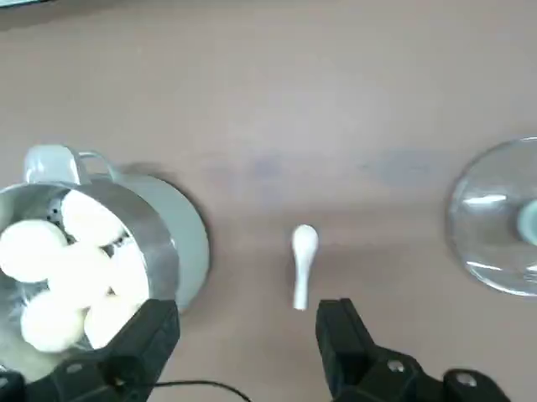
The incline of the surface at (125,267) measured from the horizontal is 25°.
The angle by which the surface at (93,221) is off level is 18°.
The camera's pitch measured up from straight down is 9°.
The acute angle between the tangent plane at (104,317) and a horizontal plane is 29°.
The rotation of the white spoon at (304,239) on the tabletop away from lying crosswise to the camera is 89°.
